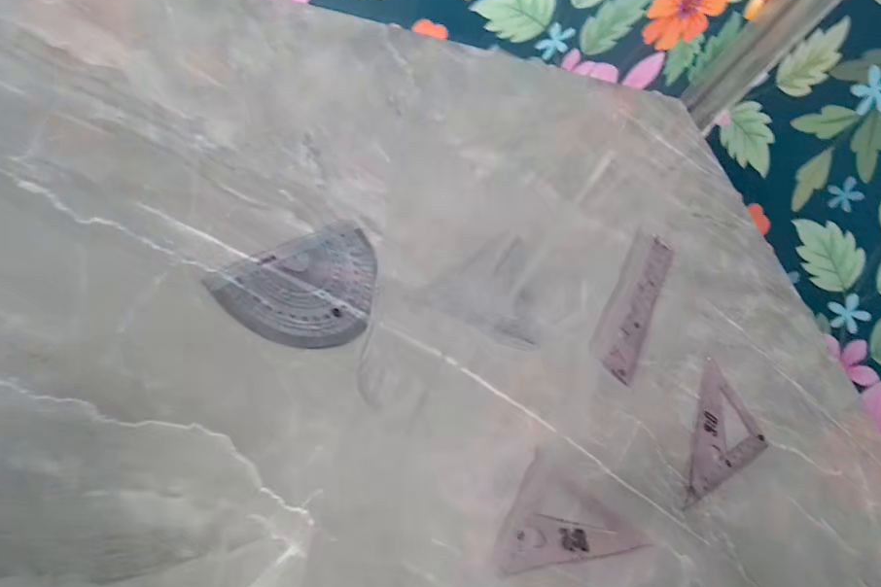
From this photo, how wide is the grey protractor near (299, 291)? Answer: 5.5 cm
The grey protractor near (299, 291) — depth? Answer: 32.0 cm
